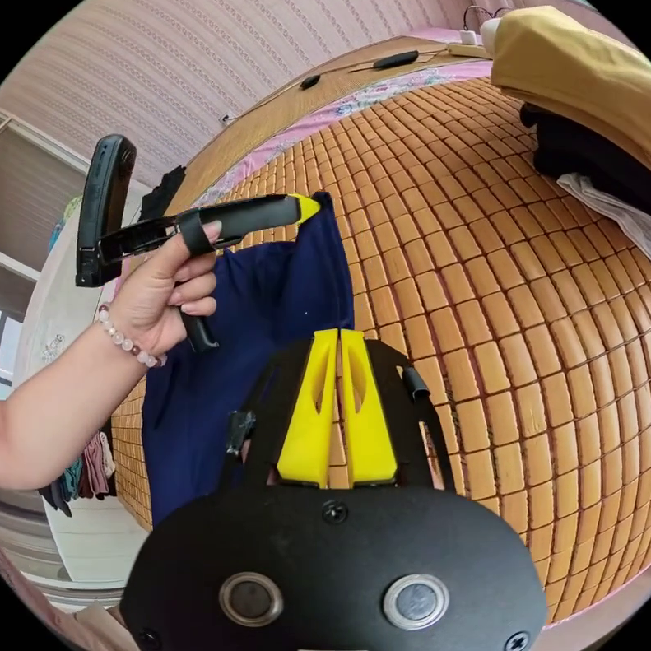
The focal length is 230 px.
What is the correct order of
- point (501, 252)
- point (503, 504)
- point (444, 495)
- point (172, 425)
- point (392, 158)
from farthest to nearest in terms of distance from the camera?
1. point (172, 425)
2. point (392, 158)
3. point (501, 252)
4. point (503, 504)
5. point (444, 495)

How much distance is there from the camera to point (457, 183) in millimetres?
169

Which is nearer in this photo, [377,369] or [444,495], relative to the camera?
[444,495]

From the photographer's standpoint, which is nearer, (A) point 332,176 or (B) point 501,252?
(B) point 501,252

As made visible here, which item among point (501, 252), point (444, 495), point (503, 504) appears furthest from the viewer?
point (501, 252)

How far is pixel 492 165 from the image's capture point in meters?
0.15

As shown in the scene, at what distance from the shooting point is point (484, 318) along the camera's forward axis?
131mm

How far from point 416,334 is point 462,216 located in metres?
0.11

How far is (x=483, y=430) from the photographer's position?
0.11 m

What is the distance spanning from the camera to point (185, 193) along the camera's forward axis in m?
0.68

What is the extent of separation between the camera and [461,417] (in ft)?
0.39

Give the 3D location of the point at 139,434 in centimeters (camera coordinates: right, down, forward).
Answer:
(-37.1, 20.9, 34.0)

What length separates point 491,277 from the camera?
0.14 m

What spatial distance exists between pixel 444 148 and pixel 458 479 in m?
0.30

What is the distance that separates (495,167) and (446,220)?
0.290 feet

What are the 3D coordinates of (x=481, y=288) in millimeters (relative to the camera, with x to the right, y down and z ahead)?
(108, -27, 137)

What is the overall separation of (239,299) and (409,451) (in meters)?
0.25

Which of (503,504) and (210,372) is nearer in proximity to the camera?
(503,504)

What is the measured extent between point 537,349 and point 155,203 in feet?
4.35

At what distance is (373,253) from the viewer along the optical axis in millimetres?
191

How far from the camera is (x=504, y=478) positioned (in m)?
0.09

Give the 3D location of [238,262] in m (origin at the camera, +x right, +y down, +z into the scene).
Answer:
(-0.112, -0.081, 0.278)

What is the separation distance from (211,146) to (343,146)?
970 millimetres
